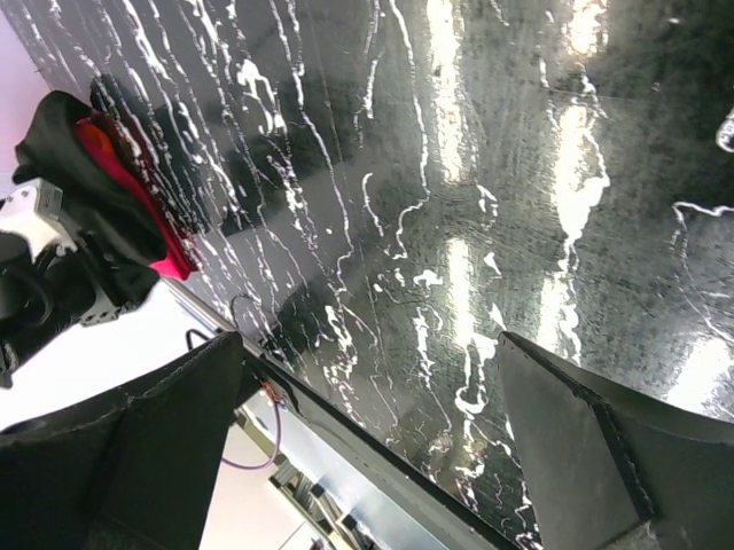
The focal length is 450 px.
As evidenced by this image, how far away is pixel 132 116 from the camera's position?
0.434 metres

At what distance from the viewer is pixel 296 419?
2.436 feet

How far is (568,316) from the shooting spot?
19.2 cm

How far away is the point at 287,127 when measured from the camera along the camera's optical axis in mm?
258

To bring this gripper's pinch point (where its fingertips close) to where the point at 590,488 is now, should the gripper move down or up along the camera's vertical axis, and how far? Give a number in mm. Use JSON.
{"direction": "down", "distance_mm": 20}

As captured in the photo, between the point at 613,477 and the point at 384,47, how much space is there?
16.5 cm

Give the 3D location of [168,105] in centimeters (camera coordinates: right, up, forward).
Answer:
(-16.5, 14.1, 36.1)

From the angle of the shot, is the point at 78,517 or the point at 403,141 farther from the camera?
the point at 403,141

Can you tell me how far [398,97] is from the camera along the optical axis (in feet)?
0.611

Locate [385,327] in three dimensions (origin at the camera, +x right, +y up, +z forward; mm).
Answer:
(10, -34, 320)

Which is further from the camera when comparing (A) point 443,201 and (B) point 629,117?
(A) point 443,201

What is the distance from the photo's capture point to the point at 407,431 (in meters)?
0.415

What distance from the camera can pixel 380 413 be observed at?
439mm

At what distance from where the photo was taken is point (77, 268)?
17.52 inches

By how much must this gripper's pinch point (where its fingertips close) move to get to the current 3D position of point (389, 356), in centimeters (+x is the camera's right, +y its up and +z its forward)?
(1.5, -4.0, 19.6)

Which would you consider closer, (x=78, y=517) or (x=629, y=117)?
(x=78, y=517)

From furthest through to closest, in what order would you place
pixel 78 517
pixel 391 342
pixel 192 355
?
pixel 391 342 → pixel 192 355 → pixel 78 517

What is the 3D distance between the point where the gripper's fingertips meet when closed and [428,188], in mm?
88

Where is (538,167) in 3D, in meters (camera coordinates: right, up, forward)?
(0.060, 0.040, 0.160)

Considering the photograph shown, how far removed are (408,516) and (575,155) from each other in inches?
22.38

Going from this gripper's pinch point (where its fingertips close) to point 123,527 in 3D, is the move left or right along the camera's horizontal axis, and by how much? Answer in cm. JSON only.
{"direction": "left", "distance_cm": 4.2}

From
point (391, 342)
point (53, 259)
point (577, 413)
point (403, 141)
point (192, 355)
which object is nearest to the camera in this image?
point (577, 413)

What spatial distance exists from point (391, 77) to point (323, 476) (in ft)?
2.804

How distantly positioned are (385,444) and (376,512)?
325mm

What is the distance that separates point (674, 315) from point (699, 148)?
62 millimetres

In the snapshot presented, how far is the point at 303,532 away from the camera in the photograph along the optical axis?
2.537 m

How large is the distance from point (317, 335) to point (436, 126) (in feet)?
0.945
